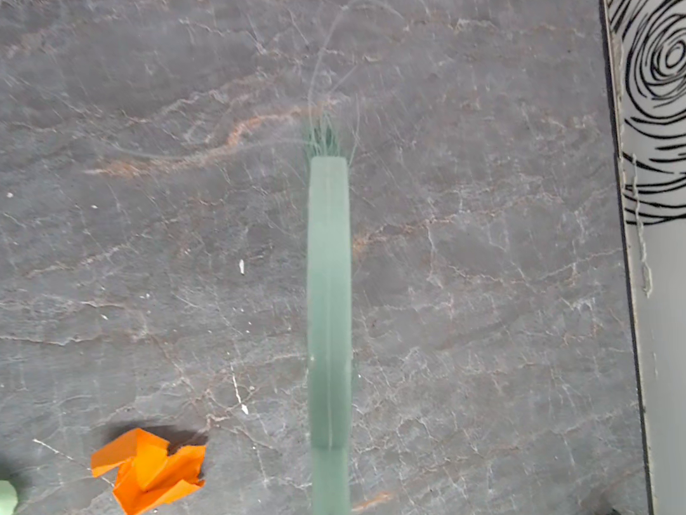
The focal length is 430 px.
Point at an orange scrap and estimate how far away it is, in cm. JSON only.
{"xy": [158, 477], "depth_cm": 25.0}
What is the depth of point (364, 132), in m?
0.326
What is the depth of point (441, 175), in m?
0.339
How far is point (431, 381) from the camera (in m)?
0.319
